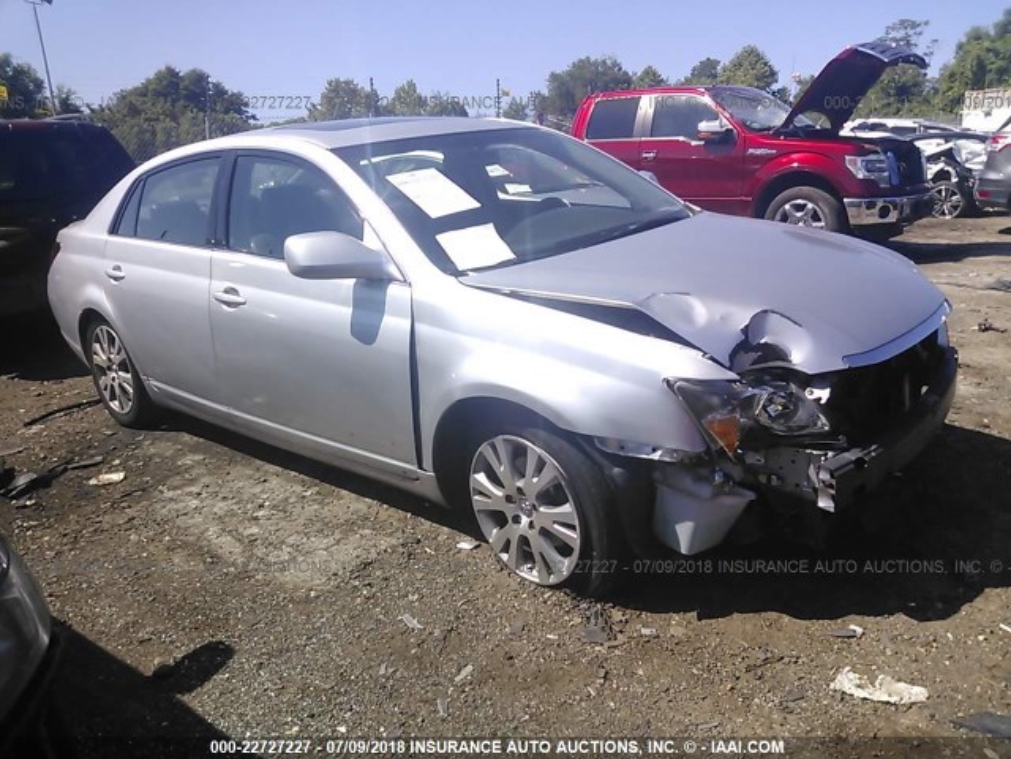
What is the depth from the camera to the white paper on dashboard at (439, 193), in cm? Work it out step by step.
Edges: (386, 176), (481, 206)
Physical size parallel to the image plane ≈ 40.8 cm
Size in pixels = √((481 - 386)² + (206 - 176)²) = 100 px
Focal length ≈ 840 px
Depth = focal length · physical size / size in pixels = 840 · 40.8 / 100 = 342.7 cm
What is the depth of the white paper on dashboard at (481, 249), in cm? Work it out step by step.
Edges: (436, 236), (515, 257)
Physical size parallel to the image plane ≈ 32.4 cm
Size in pixels = √((515 - 436)² + (257 - 236)²) = 82 px
Depth = focal length · physical size / size in pixels = 840 · 32.4 / 82 = 331.9 cm
